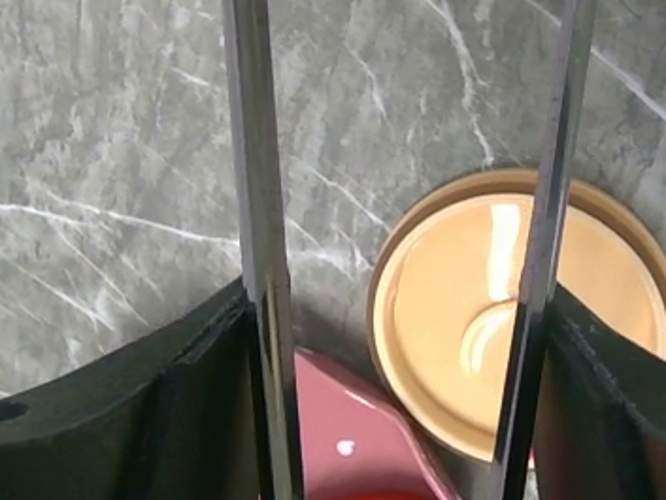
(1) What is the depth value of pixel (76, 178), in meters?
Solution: 0.328 meters
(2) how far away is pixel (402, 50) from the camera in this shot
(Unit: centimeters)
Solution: 25.7 centimeters
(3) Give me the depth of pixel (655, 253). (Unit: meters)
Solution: 0.238 meters
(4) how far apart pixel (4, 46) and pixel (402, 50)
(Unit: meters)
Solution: 0.173 meters
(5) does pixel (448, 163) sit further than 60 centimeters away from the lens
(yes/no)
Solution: No
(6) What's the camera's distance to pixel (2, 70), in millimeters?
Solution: 324 millimeters
